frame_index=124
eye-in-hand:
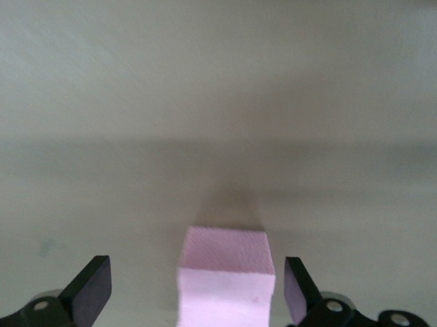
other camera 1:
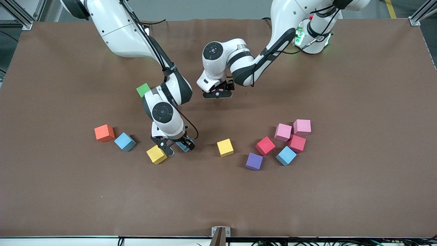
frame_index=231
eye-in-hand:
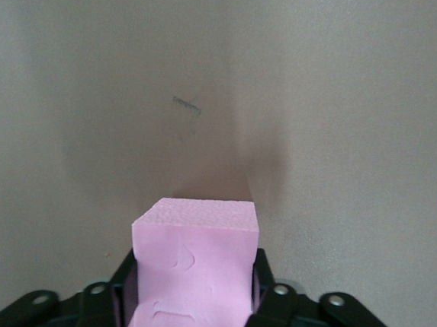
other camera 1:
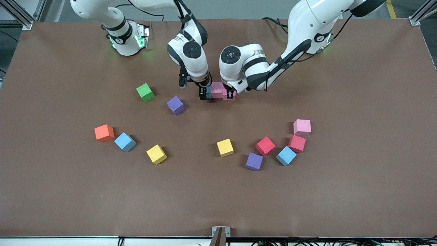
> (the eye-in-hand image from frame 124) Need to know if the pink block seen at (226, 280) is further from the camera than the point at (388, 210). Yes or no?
No
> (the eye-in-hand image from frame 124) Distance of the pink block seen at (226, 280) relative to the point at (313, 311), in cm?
Roughly 8.4 centimeters in a straight line.
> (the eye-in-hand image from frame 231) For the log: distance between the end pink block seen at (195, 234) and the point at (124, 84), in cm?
~11.4 centimeters
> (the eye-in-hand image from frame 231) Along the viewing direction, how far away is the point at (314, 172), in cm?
Around 18.4 centimeters.
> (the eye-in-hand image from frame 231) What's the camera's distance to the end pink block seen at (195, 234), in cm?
Around 13.4 centimeters.
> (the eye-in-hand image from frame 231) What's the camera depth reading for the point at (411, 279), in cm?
Close to 18.3 centimeters.
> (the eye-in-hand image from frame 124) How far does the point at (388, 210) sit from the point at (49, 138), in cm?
It comes to 26.3 centimeters.
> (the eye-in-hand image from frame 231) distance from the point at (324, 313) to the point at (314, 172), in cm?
Looks like 9.5 centimeters.
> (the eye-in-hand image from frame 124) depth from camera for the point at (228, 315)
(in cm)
It's 18.5 centimeters away.
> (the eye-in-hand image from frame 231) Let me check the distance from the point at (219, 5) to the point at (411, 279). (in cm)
They're about 20.7 centimeters apart.
